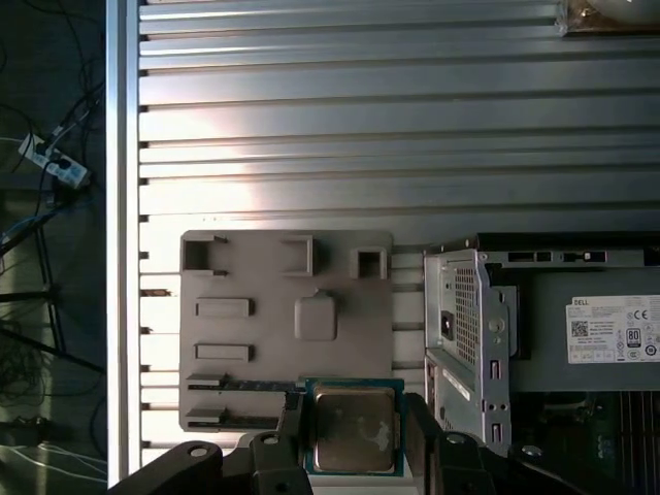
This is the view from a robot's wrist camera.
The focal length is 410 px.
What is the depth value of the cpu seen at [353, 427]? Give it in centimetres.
That's 15.1 cm.

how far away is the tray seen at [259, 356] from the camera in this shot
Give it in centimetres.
41.8 cm.

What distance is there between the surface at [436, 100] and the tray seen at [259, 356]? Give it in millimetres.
Estimated: 325 mm.

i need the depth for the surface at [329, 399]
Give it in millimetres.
I'd estimate 151 mm.

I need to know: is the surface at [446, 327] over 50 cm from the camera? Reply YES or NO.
NO

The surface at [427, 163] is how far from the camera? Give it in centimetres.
Estimated at 42.6 cm.

